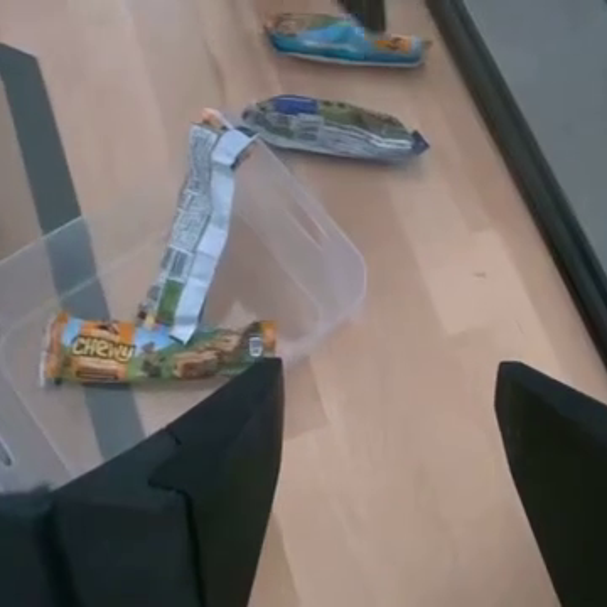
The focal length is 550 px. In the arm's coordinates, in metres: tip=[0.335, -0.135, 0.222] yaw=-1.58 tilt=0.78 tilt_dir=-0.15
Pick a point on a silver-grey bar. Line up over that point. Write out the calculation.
Silver-grey bar: pixel (189, 236)
Spot straight below the gripper: (298, 489)
Offset right in the image ≈ -0.070 m
Offset up in the image ≈ 0.128 m
Image right, in the arm's axes = (cos(yaw), sin(yaw)) = (cos(-1.58), sin(-1.58)) = (-0.009, -1.000)
Image up, in the arm's axes = (-sin(yaw), cos(yaw)) = (1.000, -0.009)
Move = offset right × image right + offset up × image up = -0.070 × (-0.009, -1.000) + 0.128 × (1.000, -0.009) = (0.129, 0.069) m
Target = tip + move = (0.335, -0.135) + (0.129, 0.069) = (0.464, -0.066) m
Length of the move = √(0.129² + 0.069²) = 0.146 m
Lined up before moving (within 0.02 m)? 0.146 ≥ 0.02, so no
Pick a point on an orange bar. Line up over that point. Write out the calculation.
Orange bar: pixel (150, 351)
Spot straight below the gripper: (298, 489)
Offset right in the image ≈ -0.090 m
Offset up in the image ≈ 0.072 m
Image right, in the arm's axes = (cos(yaw), sin(yaw)) = (cos(-1.58), sin(-1.58)) = (-0.009, -1.000)
Image up, in the arm's axes = (-sin(yaw), cos(yaw)) = (1.000, -0.009)
Move = offset right × image right + offset up × image up = -0.090 × (-0.009, -1.000) + 0.072 × (1.000, -0.009) = (0.073, 0.089) m
Target = tip + move = (0.335, -0.135) + (0.073, 0.089) = (0.408, -0.046) m
Length of the move = √(0.073² + 0.089²) = 0.115 m
Lined up before moving (within 0.02 m)? 0.115 ≥ 0.02, so no
